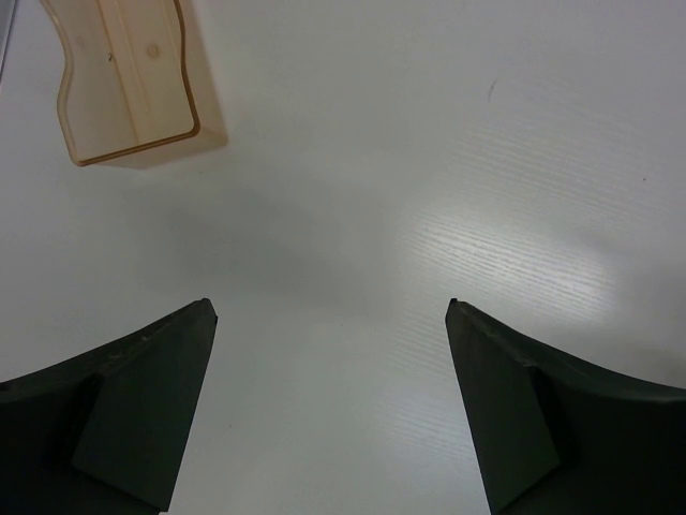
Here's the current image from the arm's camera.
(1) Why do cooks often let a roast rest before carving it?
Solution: So it keeps more juice
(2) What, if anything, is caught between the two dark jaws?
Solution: Nothing, they're empty
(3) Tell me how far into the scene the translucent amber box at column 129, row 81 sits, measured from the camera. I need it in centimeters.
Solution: 29.8 centimetres
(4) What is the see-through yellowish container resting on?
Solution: A pale, smooth surface
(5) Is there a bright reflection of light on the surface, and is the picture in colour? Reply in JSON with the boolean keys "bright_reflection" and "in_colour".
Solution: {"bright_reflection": true, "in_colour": true}
